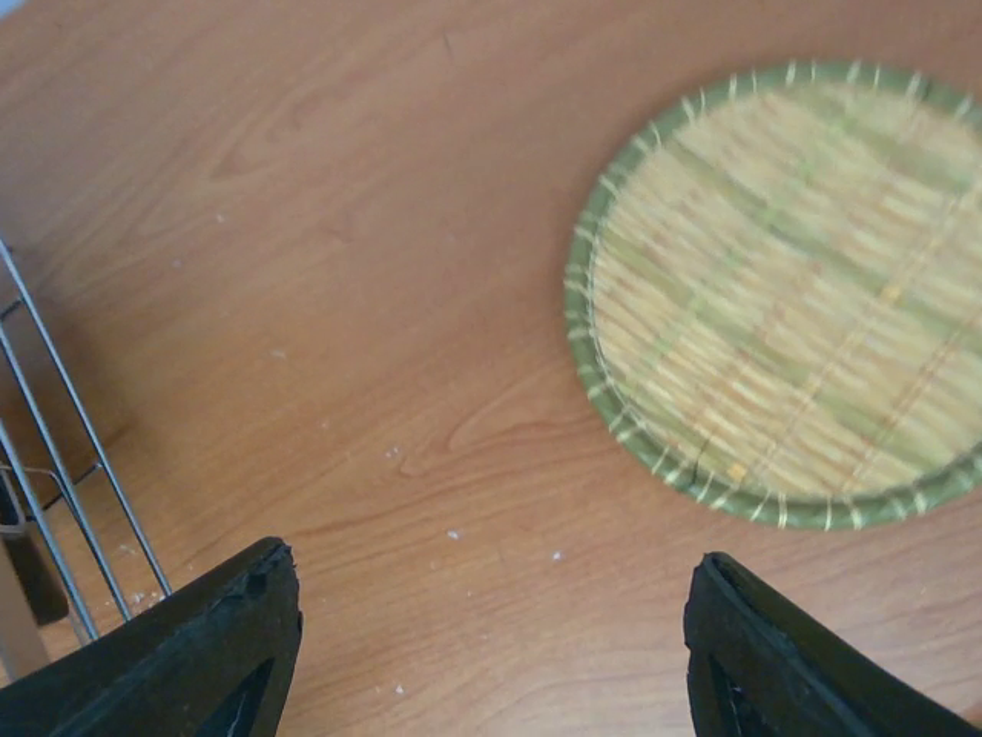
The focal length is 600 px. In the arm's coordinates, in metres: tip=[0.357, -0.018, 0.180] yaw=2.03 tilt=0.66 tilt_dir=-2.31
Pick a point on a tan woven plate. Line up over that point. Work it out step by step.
Tan woven plate: pixel (775, 267)
Going straight down, the gripper lands at: (608, 489)
Error right in the picture ≈ 0.071 m
Error up in the picture ≈ 0.089 m
Picture right, in the arm's axes = (cos(yaw), sin(yaw)) = (cos(2.03), sin(2.03)) = (-0.443, 0.896)
Picture up, in the arm's axes = (-sin(yaw), cos(yaw)) = (-0.896, -0.443)
Move = error right · picture right + error up · picture up = 0.071 · (-0.443, 0.896) + 0.089 · (-0.896, -0.443) = (-0.111, 0.024) m
Target = tip + move = (0.357, -0.018) + (-0.111, 0.024) = (0.246, 0.006) m
Distance to move = √((-0.111)² + 0.024²) = 0.114 m
Lined up before the move (within 0.02 m)? 0.114 ≥ 0.02, so no
